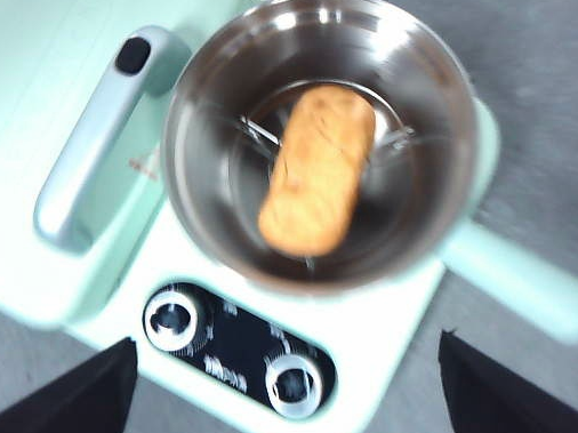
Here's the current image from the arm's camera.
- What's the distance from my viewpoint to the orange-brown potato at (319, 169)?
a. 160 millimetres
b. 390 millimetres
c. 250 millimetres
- c
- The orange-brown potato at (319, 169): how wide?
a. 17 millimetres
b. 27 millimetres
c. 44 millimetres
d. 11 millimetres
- c
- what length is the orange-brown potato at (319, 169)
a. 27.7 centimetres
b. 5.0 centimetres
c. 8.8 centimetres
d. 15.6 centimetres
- c
